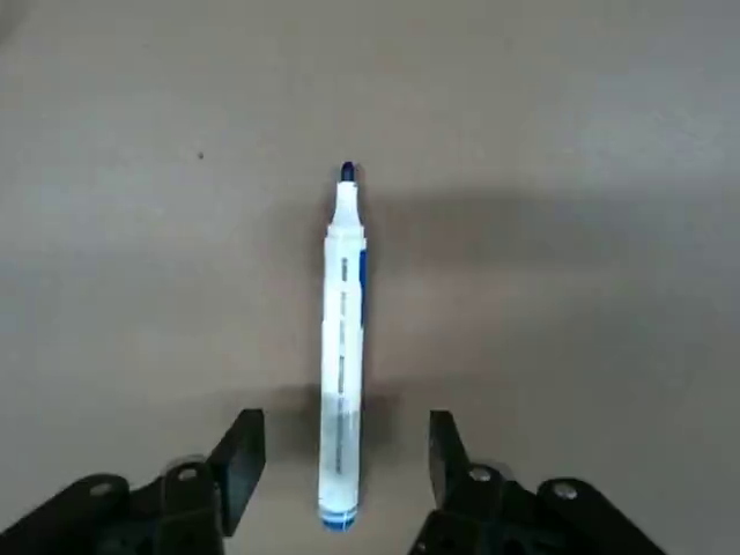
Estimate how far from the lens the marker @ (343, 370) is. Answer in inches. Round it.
The estimated depth of the marker @ (343, 370) from the camera is 6 in.

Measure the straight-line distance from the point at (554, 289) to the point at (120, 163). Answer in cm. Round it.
The real-world distance between the point at (554, 289) and the point at (120, 163) is approximately 16 cm.

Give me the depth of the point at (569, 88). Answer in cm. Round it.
The camera is separated from the point at (569, 88) by 16 cm.

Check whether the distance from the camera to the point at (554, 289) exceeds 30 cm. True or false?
false

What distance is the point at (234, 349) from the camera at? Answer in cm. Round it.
The distance from the camera to the point at (234, 349) is 17 cm.

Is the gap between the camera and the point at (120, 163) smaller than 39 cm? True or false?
true

